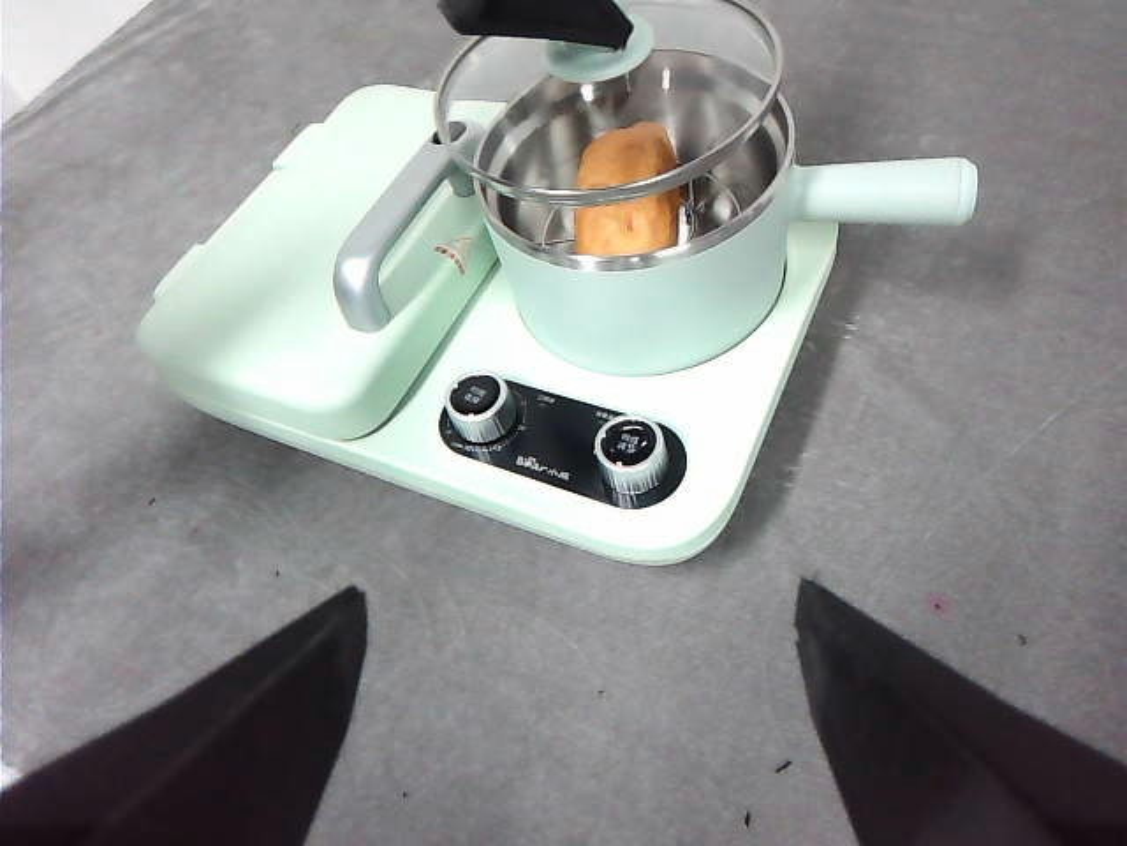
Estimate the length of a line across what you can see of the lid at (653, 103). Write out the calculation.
Real size ≈ 15.9 cm
Endpoints: (435, 103), (772, 103)
Size in the image = 772 - 435 = 337 px
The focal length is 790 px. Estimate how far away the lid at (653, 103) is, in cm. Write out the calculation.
Depth = focal length * real size / size in the image = 790 * 15.9 / 337 = 37.3 cm
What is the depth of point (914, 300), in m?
0.48
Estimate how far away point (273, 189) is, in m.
0.51
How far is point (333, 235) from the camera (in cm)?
47.1
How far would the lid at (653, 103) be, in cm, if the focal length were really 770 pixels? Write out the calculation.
Depth = focal length * real size / size in the image = 770 * 15.9 / 337 = 36.3 cm
